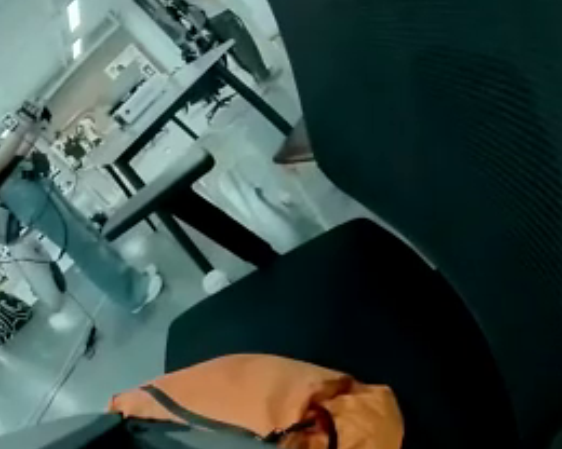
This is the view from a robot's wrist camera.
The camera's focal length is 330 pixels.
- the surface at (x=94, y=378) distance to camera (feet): 4
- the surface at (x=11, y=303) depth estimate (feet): 8
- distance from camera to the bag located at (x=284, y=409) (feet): 1
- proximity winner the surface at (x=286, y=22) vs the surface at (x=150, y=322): surface at (x=286, y=22)
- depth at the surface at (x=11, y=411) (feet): 5
